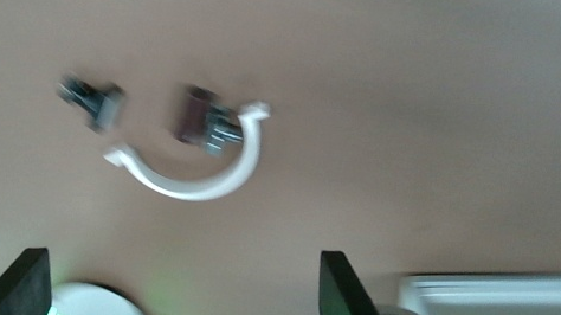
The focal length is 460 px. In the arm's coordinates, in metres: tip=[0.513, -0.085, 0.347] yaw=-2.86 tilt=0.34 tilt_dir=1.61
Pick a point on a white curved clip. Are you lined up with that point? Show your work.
White curved clip: pixel (192, 191)
Where the gripper would land: (231, 24)
Offset right in the picture: about -0.048 m
Offset up in the picture: about -0.209 m
Picture right, in the arm's axes = (cos(yaw), sin(yaw)) = (cos(-2.86), sin(-2.86)) = (-0.961, -0.278)
Picture up, in the arm's axes = (-sin(yaw), cos(yaw)) = (0.278, -0.961)
Move = offset right * picture right + offset up * picture up = -0.048 * (-0.961, -0.278) + (-0.209) * (0.278, -0.961) = (-0.012, 0.214) m
New position = tip + move = (0.513, -0.085) + (-0.012, 0.214) = (0.501, 0.129) m
Length of the move = sqrt((-0.012)^2 + 0.214^2) = 0.214 m
Lined up (within 0.02 m)? 0.214 >= 0.02, so no
